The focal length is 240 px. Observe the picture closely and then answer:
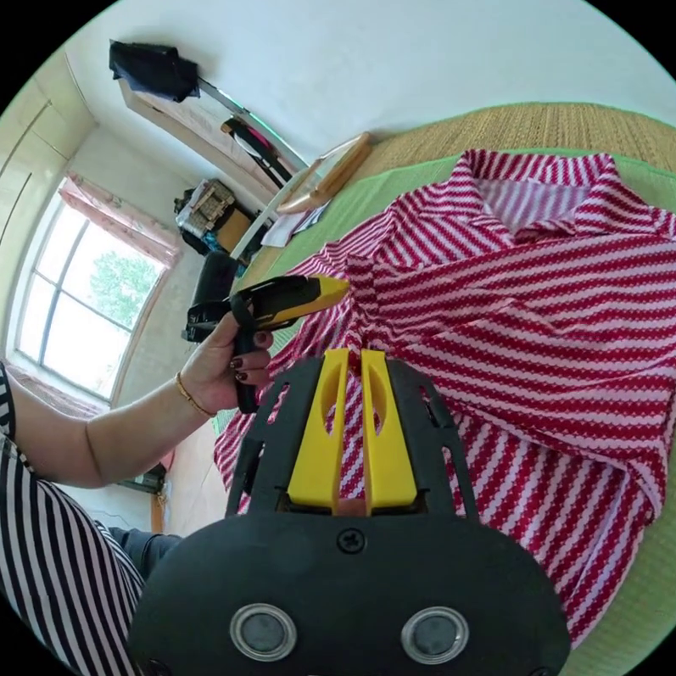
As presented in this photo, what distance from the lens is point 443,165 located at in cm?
39.8

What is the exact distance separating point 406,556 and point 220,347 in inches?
8.43

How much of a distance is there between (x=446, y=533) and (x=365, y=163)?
0.951m

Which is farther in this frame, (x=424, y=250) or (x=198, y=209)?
(x=198, y=209)

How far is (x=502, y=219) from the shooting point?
9.74 inches

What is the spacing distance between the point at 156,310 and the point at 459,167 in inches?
148.58

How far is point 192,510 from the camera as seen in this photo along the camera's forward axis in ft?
5.957

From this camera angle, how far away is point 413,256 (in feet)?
1.075

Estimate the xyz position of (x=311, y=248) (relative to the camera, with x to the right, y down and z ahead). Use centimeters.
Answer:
(-7.3, -24.6, 63.6)

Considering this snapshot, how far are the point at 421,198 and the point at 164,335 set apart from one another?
3758mm

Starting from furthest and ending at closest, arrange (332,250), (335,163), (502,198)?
(335,163)
(332,250)
(502,198)

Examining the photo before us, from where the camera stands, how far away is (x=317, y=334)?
0.393 m

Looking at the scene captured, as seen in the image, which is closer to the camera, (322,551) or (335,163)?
(322,551)

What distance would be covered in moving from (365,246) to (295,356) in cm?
24.1

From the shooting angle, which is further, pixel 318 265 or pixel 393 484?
pixel 318 265

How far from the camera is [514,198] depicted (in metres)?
0.246

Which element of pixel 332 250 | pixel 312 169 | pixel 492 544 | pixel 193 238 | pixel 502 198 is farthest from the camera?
pixel 193 238

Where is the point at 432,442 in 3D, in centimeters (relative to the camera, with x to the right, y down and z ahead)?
(3.1, 3.4, 6.9)

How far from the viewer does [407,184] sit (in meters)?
0.456

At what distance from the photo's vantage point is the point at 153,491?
268.3 cm

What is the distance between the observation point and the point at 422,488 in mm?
57

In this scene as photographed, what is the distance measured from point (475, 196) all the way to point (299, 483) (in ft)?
1.303

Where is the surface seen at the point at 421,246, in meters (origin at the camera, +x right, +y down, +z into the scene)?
(0.122, -0.137, 0.328)
